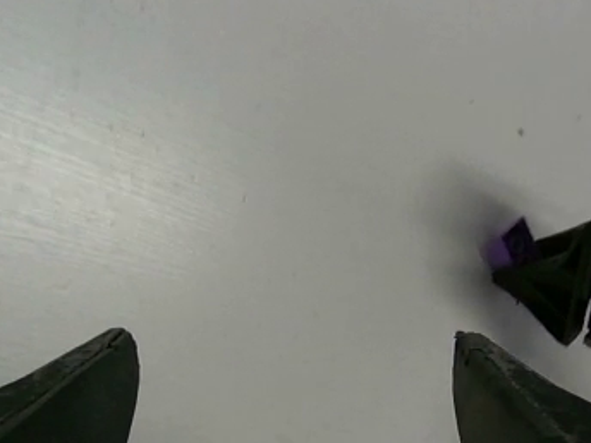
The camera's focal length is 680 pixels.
Input: Estimate depth: the spot at pixel 299,256.
Output: approximately 443 mm
Input: Depth difference? the spot at pixel 358,342 vs. the spot at pixel 141,121.
Output: approximately 60 mm
Input: What distance is the spot at pixel 480,48 from the camera at?
Output: approximately 531 mm
Input: The spot at pixel 471,383 vs the spot at pixel 390,97, which is nearer the lens?
Output: the spot at pixel 471,383
Input: How far from the spot at pixel 299,256 is the spot at pixel 358,342?
Output: approximately 74 mm
Input: Estimate the camera's range to the spot at pixel 463,127.
Output: approximately 517 mm
Input: Distance between the spot at pixel 390,97 and the spot at pixel 480,48 please
Output: approximately 99 mm
